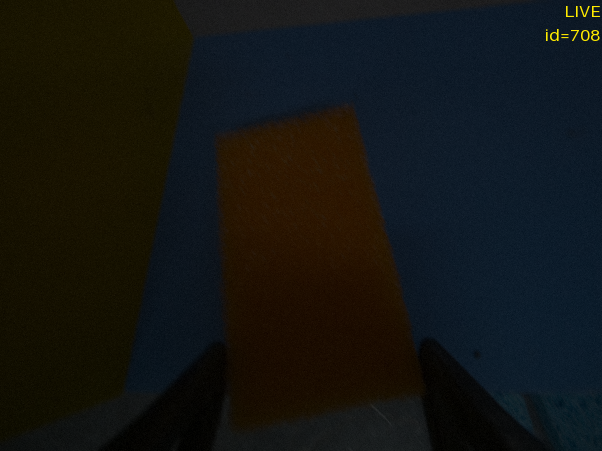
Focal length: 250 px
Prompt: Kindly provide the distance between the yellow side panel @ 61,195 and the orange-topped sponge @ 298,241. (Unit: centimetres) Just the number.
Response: 8.5

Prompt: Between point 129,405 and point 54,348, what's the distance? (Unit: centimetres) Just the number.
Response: 22.1

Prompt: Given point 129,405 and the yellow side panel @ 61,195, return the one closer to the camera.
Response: yellow side panel @ 61,195

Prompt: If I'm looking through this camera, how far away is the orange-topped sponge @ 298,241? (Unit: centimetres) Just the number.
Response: 10.3

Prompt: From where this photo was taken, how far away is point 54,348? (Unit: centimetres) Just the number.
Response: 9.5

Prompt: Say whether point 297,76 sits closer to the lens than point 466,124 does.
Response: No.

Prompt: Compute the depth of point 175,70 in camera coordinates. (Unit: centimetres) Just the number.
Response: 15.8

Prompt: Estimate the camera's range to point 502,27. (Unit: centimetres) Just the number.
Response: 13.8

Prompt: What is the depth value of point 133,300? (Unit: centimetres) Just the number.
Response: 12.5

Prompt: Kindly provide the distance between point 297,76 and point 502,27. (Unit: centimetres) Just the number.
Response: 12.8

